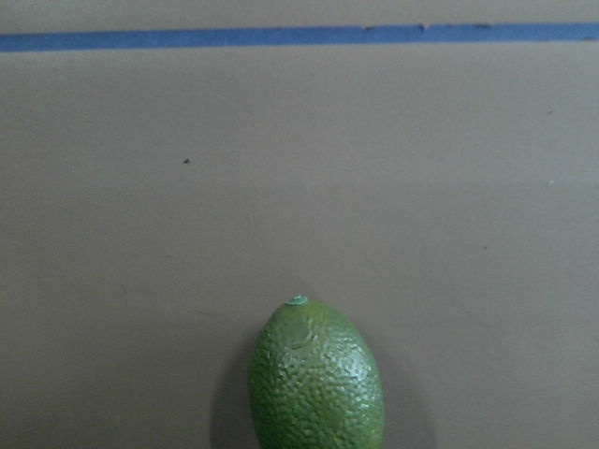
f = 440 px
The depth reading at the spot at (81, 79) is 0.241 m.
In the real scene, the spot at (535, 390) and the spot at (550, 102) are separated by 0.160 m, point to point.
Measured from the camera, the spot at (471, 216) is 0.240 m away.
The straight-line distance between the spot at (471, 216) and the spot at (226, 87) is 0.153 m.
